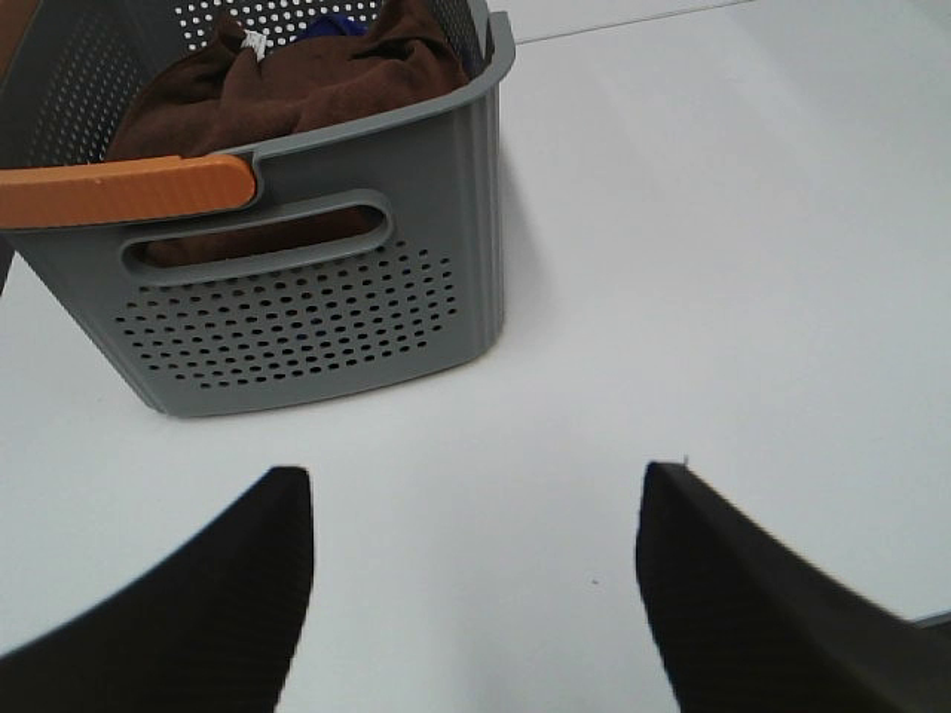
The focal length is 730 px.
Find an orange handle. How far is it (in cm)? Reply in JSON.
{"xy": [125, 190], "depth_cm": 29.5}
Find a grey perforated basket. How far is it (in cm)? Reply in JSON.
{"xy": [312, 305], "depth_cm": 37.8}
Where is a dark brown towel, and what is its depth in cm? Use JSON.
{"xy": [283, 80], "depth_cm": 50.0}
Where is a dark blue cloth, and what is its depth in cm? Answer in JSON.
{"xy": [329, 27], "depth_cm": 61.9}
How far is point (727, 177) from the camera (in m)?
0.558
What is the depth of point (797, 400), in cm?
42.5
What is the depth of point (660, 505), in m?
0.108
